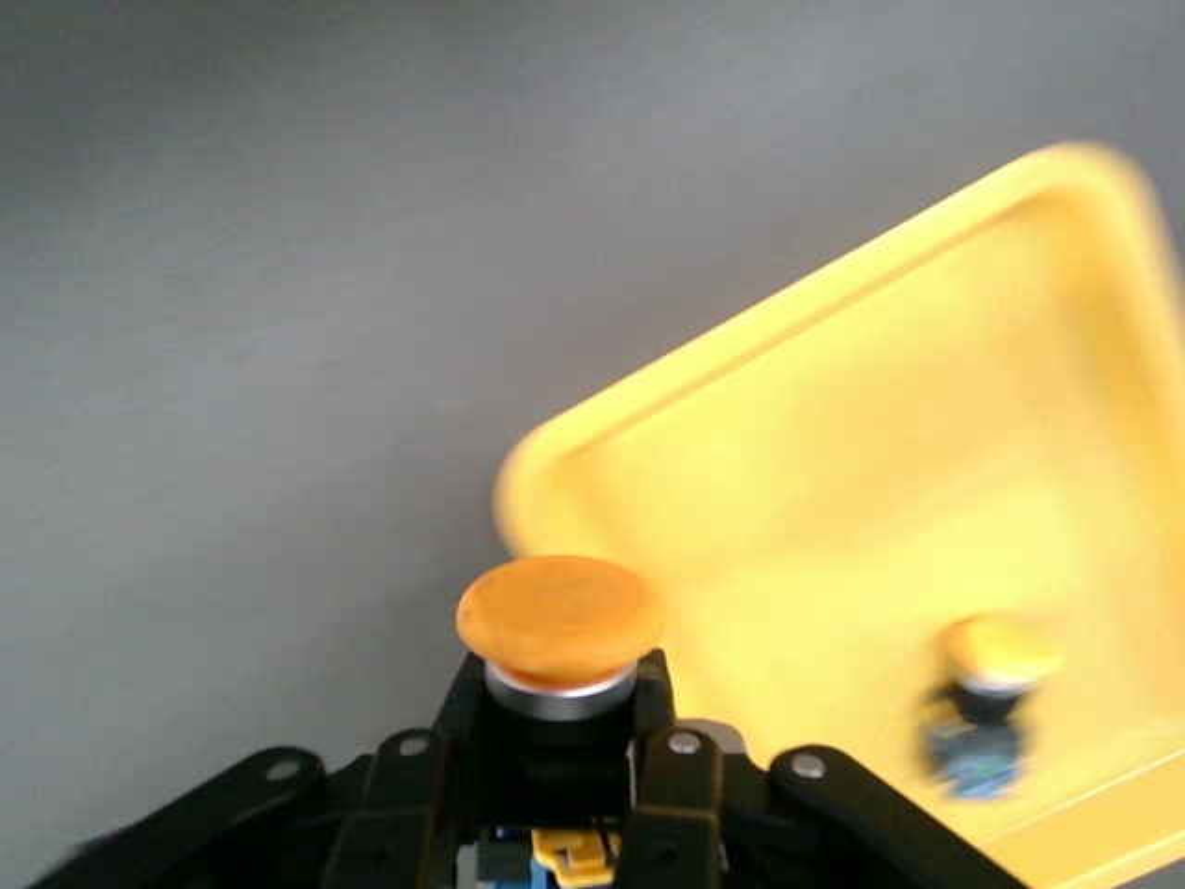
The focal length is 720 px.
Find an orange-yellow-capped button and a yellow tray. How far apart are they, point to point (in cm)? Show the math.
Orange-yellow-capped button: at (561, 621), depth ~ 13.6 cm
Yellow tray: at (928, 439), depth ~ 30.9 cm
Difference in the image plane ~ 15.4 cm
Depth difference = 30.9 - 13.6 = 17.3 cm
Straight-line distance = sqrt(difference in the image plane**2 + depth difference**2) = sqrt(15.4**2 + 17.3**2) = 23.2 cm
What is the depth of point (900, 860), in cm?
8.9
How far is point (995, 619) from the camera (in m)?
0.334
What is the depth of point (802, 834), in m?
0.101
